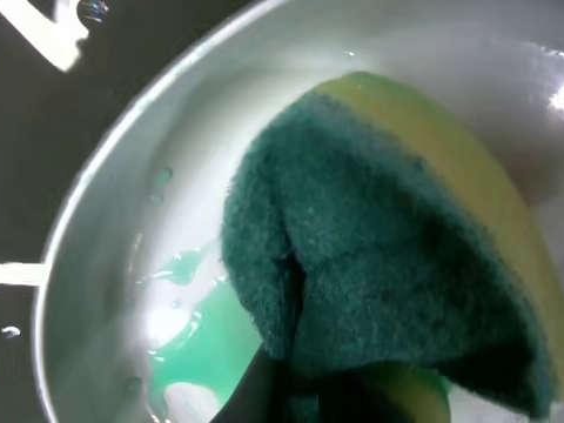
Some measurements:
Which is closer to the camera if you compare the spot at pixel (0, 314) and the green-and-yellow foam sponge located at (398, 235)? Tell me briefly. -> The nearer one is the green-and-yellow foam sponge located at (398, 235).
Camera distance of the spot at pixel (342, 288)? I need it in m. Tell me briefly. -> Around 0.074 metres.
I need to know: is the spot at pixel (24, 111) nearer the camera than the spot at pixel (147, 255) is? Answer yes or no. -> yes
